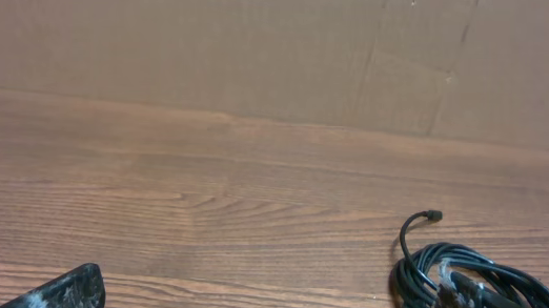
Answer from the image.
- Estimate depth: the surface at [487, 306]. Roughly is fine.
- Looks like 7 cm.
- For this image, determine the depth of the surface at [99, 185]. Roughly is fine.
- It's 39 cm away.
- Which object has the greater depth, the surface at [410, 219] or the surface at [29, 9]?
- I think the surface at [29, 9].
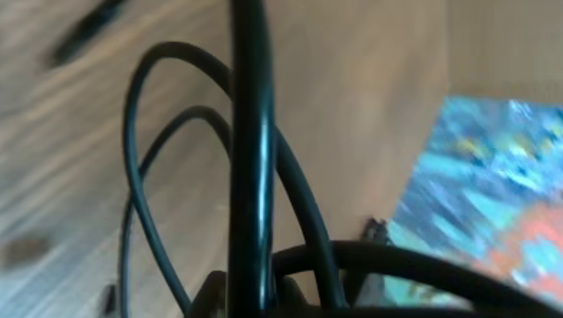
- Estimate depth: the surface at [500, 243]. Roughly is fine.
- Looks like 110 cm.
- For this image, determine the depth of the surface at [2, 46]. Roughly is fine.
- It's 18 cm away.
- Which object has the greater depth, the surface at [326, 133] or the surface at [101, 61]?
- I think the surface at [326, 133].
